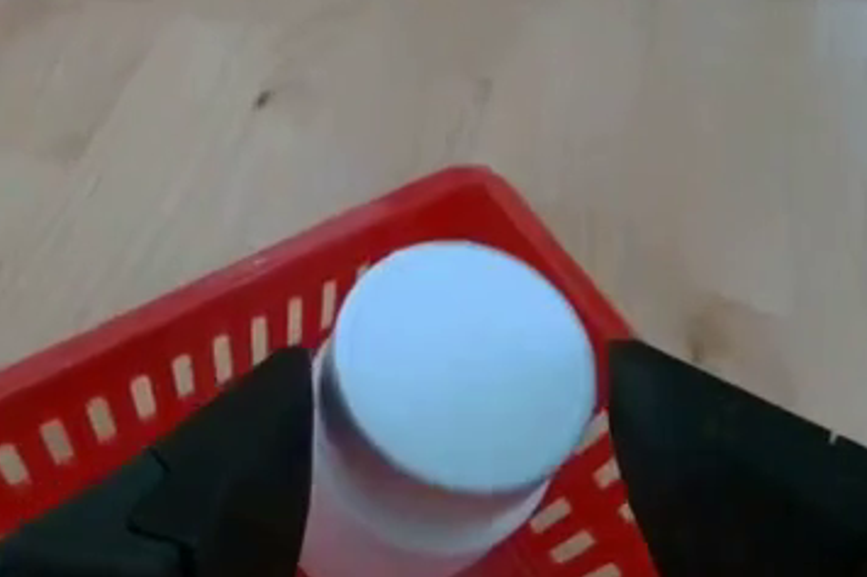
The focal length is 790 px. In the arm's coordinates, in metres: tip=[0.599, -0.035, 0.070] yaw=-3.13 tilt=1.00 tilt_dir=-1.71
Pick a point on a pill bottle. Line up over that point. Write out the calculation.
Pill bottle: pixel (454, 422)
Where the gripper would land: (455, 367)
Error right in the image ~ -0.003 m
Error up in the image ~ -0.011 m
Image right, in the arm's axes = (cos(yaw), sin(yaw)) = (cos(-3.13), sin(-3.13)) = (-1.000, -0.012)
Image up, in the arm's axes = (-sin(yaw), cos(yaw)) = (0.012, -1.000)
Move = error right * image right + error up * image up = -0.003 * (-1.000, -0.012) + (-0.011) * (0.012, -1.000) = (0.003, 0.011) m
Goal = tip + move = (0.599, -0.035) + (0.003, 0.011) = (0.602, -0.024) m
Distance to move = sqrt(0.003**2 + 0.011**2) = 0.011 m
Lined up before moving (within 0.02 m)? 0.011 < 0.02, so yes
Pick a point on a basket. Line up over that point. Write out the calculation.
Basket: pixel (181, 368)
Where the gripper would land: (455, 367)
Error right in the image ~ -0.038 m
Error up in the image ~ 0.007 m
Image right, in the arm's axes = (cos(yaw), sin(yaw)) = (cos(-3.13), sin(-3.13)) = (-1.000, -0.012)
Image up, in the arm's axes = (-sin(yaw), cos(yaw)) = (0.012, -1.000)
Move = error right * image right + error up * image up = -0.038 * (-1.000, -0.012) + 0.007 * (0.012, -1.000) = (0.038, -0.007) m
Goal = tip + move = (0.599, -0.035) + (0.038, -0.007) = (0.637, -0.042) m
Distance to move = sqrt(0.038**2 + (-0.007)**2) = 0.039 m
Lined up before moving (within 0.02 m)? 0.039 >= 0.02, so no
